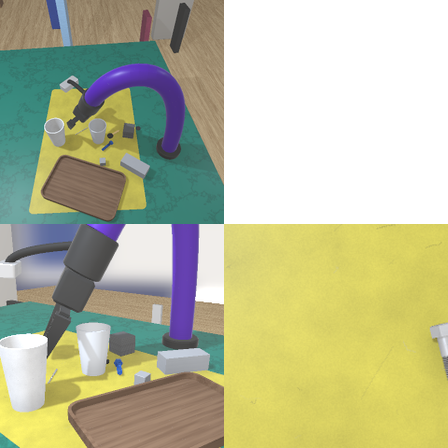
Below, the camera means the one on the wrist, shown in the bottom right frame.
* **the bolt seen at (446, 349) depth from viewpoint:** 0.179 metres
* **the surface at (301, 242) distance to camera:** 0.181 metres
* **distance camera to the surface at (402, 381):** 0.184 metres
